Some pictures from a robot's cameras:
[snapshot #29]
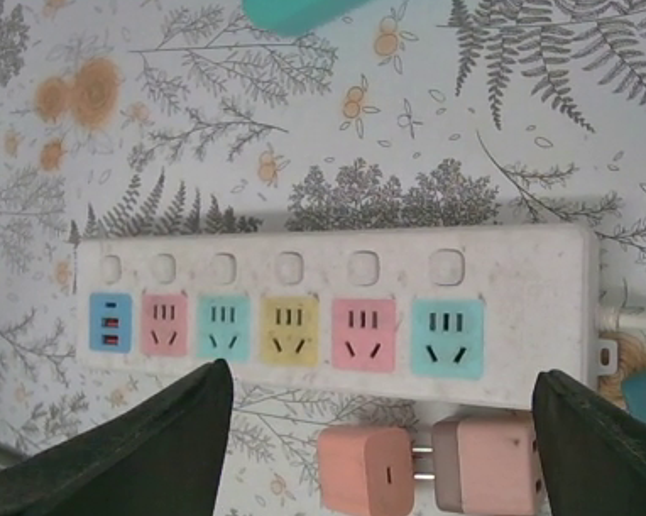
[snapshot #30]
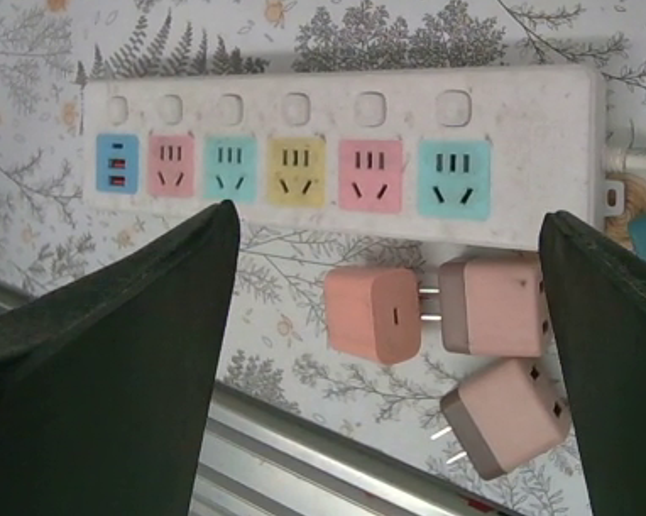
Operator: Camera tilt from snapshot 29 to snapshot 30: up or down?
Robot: Down
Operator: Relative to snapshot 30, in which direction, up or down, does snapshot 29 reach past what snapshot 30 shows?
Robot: Up
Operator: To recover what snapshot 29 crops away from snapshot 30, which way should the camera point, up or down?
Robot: Down
